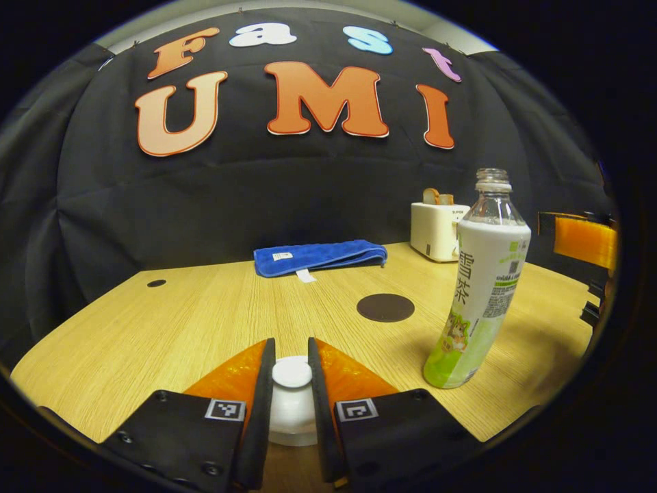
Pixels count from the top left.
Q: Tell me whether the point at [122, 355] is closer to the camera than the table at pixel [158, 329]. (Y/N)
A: Y.
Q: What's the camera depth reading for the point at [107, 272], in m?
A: 0.44 m.
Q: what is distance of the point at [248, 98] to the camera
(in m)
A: 0.44 m.
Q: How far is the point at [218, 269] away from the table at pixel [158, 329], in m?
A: 0.33 m.
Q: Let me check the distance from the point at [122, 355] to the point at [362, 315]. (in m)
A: 0.37 m.
